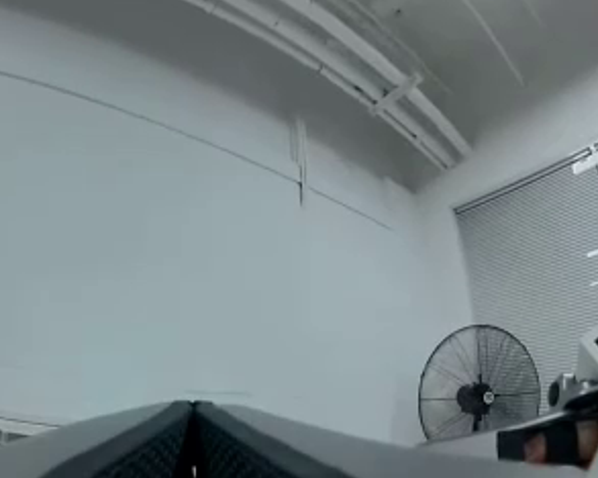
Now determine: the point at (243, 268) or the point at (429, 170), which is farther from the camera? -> the point at (429, 170)
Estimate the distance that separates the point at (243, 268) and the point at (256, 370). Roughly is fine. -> 0.4 metres
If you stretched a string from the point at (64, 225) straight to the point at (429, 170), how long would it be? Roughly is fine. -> 2.7 metres
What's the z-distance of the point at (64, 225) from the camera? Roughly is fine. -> 0.8 metres
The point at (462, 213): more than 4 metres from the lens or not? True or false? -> false
